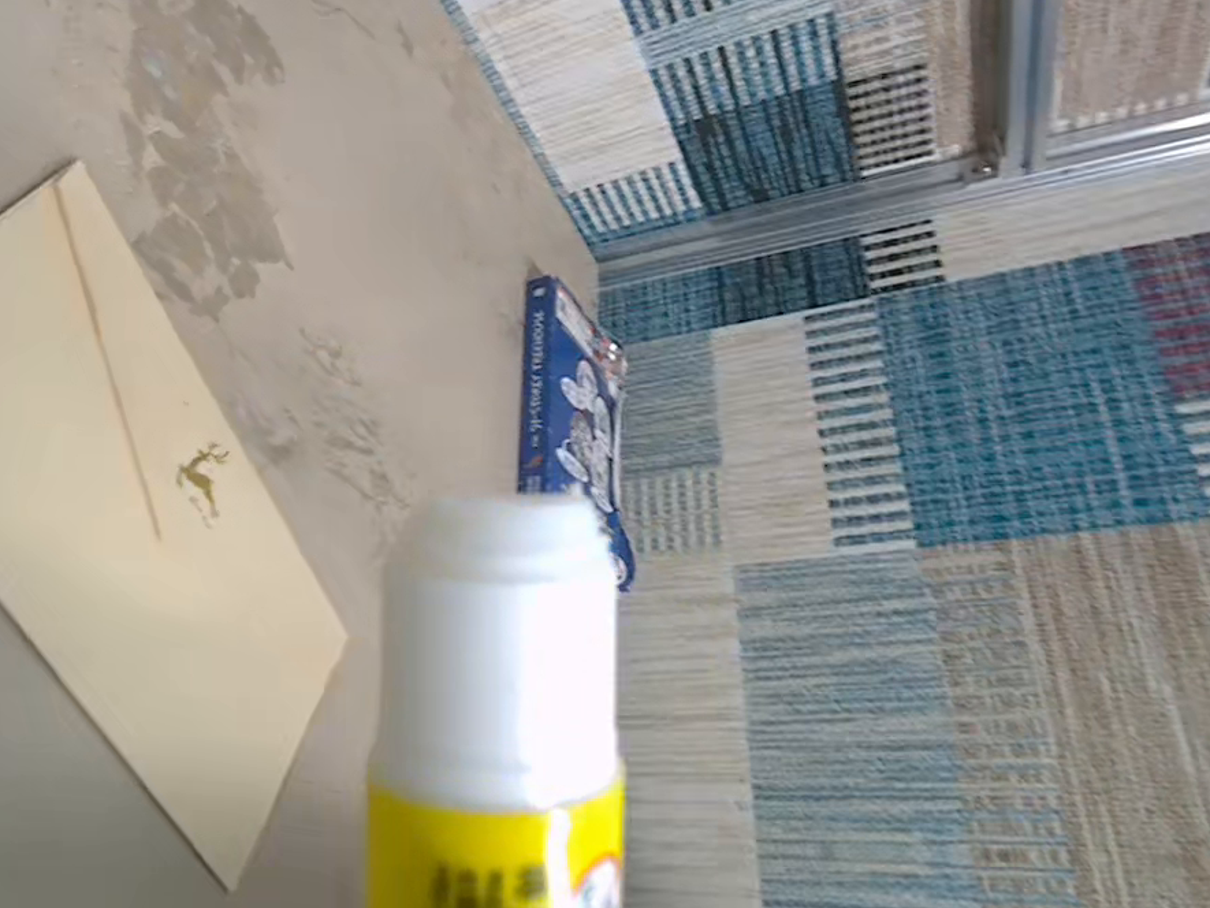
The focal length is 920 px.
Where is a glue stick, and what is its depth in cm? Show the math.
Position in the image: (492, 907)
Endpoints: (368, 843), (621, 848)
Span in pixels = √((621 − 368)² + (848 − 843)²) = 253 px
Actual span ≈ 2.3 cm
Depth = focal length × actual span ÷ span in pixels = 920 × 2.3 ÷ 253 = 8.4 cm
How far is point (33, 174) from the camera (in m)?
0.298
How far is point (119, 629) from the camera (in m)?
0.299
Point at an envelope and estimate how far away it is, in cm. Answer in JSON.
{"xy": [18, 383], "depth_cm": 27.8}
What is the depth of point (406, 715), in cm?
8.2
